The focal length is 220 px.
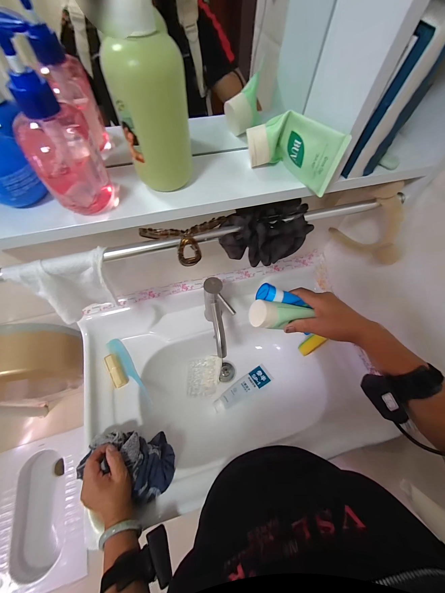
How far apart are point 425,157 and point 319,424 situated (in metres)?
0.575

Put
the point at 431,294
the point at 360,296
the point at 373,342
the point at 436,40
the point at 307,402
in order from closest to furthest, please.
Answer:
1. the point at 436,40
2. the point at 373,342
3. the point at 431,294
4. the point at 360,296
5. the point at 307,402

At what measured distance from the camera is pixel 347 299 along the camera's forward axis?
0.546 m

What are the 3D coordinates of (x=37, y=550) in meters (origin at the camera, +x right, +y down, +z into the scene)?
(-0.849, 1.166, 1.030)

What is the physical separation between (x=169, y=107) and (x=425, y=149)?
369 millimetres

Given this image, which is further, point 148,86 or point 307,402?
point 307,402

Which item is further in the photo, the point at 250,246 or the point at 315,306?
the point at 315,306

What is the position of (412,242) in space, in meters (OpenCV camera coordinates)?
(0.335, -0.096, 0.395)

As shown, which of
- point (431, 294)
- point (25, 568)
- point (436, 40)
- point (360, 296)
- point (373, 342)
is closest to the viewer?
point (436, 40)

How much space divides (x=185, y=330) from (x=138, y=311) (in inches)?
5.95

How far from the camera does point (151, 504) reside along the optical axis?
0.458 m

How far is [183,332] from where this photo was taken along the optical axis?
69.9 cm

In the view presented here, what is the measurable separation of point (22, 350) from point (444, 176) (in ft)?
3.140

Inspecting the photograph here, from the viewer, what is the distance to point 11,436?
1326mm

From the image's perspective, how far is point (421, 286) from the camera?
399 mm

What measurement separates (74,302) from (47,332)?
0.370 m

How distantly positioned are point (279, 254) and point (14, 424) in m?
1.839

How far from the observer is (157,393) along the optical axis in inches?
23.63

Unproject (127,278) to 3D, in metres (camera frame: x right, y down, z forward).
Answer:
(-0.237, -0.045, 0.561)

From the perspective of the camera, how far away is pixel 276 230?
1.034 ft

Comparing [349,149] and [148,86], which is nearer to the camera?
[148,86]

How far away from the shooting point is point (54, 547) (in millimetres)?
1034

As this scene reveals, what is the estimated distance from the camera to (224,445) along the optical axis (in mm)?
596
